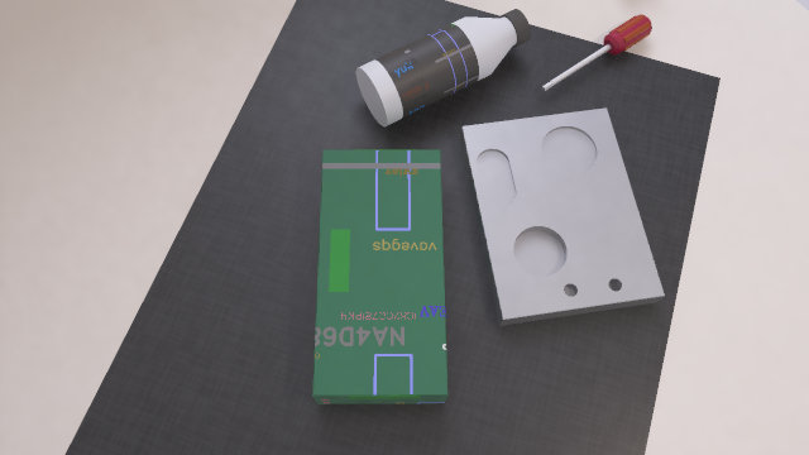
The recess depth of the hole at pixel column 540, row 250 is 0.9 cm.
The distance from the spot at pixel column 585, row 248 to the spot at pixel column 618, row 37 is 20.5 cm.
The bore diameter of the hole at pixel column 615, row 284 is 1.0 cm.
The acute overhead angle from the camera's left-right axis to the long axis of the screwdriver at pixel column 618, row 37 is 36 deg.
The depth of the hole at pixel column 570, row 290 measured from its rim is 0.9 cm.
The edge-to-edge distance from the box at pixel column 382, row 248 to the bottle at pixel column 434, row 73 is 3.2 cm.
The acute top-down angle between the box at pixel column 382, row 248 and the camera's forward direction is 2 deg.
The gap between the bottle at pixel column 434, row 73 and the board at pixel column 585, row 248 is 3.0 cm.
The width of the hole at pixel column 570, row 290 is 1.0 cm.
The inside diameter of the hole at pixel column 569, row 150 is 4.6 cm.
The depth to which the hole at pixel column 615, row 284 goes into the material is 1.1 cm.
